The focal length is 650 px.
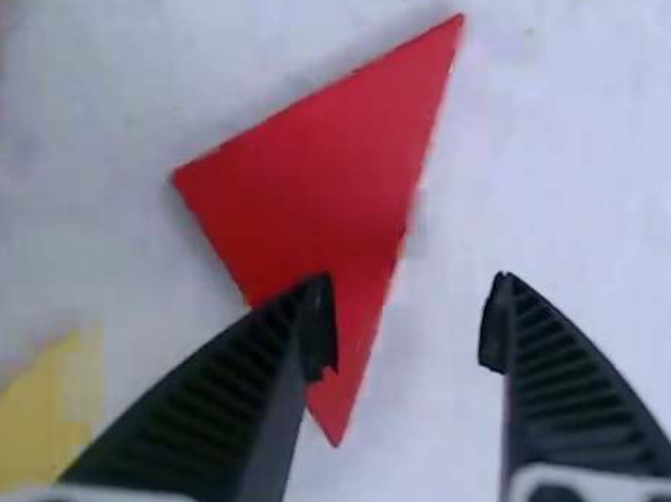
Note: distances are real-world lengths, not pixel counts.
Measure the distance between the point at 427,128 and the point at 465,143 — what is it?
1.2 cm

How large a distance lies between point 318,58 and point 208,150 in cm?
2.9

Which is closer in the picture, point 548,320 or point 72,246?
point 548,320

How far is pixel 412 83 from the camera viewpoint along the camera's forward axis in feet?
0.41

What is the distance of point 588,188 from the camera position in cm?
13.5

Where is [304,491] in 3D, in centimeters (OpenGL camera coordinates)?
(-0.7, -5.3, -15.0)

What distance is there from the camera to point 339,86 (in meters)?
0.12

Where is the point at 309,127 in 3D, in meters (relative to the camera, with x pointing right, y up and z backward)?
(-0.005, 0.024, -0.127)

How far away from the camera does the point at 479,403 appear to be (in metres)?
0.15

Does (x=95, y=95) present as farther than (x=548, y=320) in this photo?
Yes

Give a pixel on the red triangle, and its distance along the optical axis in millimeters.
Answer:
(323, 191), 130 millimeters

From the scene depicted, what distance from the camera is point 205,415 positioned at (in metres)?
0.10

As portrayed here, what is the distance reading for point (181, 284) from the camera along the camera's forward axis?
0.14m

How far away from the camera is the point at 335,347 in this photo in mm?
129

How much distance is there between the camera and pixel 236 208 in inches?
5.13
